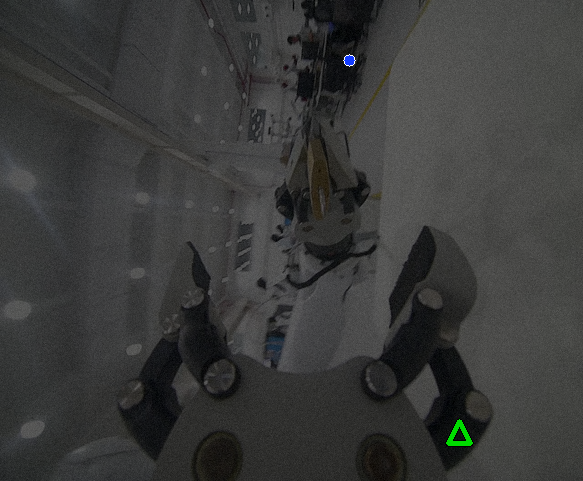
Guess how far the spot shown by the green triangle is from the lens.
0.061 metres

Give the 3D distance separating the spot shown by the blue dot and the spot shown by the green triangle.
5.265 metres

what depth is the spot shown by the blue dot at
4.076 metres

